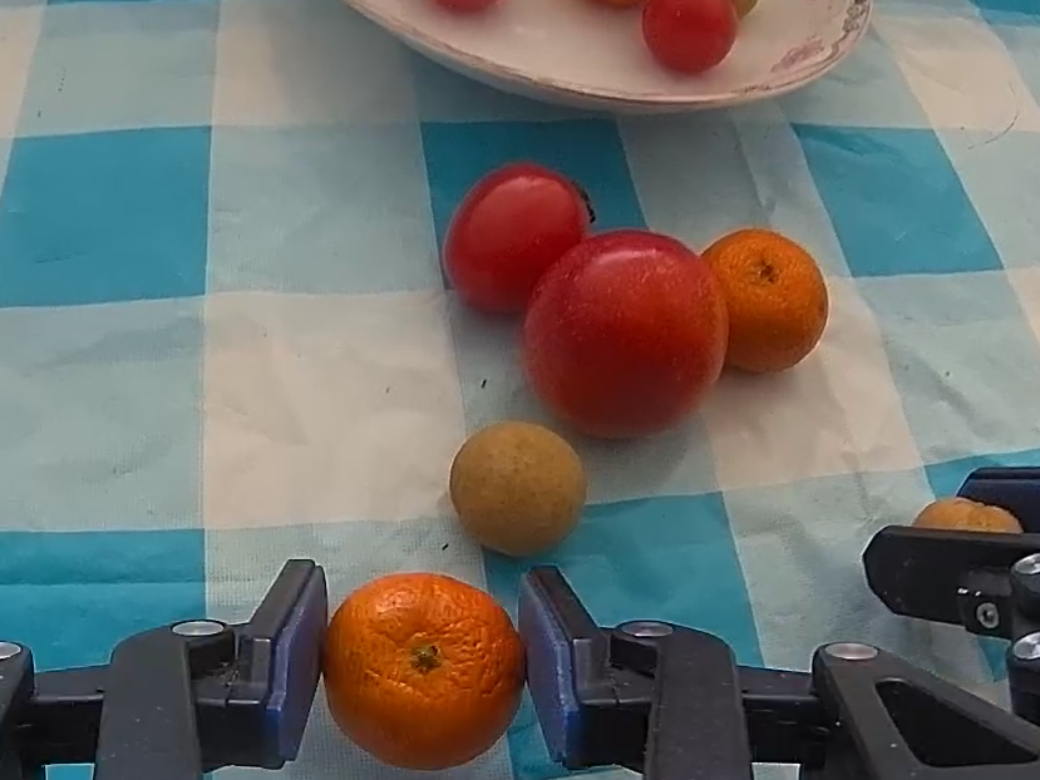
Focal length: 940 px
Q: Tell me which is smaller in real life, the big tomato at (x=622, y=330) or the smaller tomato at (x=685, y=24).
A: smaller tomato
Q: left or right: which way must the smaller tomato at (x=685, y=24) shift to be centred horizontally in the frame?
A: left
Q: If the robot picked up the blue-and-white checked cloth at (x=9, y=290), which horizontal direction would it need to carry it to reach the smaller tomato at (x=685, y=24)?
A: right
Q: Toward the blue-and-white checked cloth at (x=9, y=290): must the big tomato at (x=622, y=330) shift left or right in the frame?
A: left
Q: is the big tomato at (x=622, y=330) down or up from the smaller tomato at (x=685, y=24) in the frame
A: down
